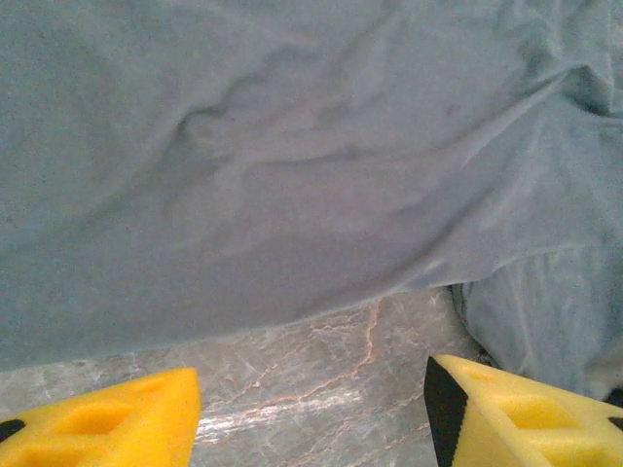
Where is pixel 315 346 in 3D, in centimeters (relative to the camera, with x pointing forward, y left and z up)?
(25.1, -0.6, -7.4)

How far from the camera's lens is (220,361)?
22.9 centimetres

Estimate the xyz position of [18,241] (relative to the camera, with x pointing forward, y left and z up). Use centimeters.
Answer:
(19.6, 14.9, -0.4)

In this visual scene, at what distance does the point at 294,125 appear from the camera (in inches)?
9.90

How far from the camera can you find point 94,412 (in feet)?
0.233

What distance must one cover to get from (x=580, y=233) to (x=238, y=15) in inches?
13.33

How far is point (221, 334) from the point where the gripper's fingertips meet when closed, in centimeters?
14.8

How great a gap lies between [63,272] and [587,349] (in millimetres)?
414

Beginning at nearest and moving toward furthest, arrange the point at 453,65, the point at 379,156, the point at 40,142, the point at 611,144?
the point at 40,142 → the point at 379,156 → the point at 453,65 → the point at 611,144

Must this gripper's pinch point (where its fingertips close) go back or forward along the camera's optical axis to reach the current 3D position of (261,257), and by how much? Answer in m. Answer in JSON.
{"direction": "forward", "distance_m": 0.147}

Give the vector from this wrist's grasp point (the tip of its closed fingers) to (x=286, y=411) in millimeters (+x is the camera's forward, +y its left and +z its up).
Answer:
(149, 14, -78)

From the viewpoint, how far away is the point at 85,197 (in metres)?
0.207

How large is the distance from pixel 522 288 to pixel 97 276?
12.35 inches

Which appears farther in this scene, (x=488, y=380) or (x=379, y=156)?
(x=379, y=156)

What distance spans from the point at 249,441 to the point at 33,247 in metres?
0.165

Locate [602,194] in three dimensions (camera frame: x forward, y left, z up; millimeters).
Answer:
(357, -278, 38)

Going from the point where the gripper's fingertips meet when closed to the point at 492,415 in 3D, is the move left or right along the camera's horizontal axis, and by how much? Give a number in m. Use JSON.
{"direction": "right", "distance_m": 0.030}

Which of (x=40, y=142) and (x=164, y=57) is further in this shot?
(x=164, y=57)

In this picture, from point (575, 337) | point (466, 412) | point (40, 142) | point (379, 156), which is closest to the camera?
point (466, 412)

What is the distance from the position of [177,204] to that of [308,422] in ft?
0.528

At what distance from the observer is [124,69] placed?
0.216 m

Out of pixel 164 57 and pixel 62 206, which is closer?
pixel 62 206

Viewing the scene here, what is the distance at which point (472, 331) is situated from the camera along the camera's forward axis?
0.295 metres

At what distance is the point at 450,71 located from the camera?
29.9cm

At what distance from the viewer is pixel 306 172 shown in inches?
9.96

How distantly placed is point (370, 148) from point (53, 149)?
0.635ft

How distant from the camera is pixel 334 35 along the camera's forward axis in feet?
0.868
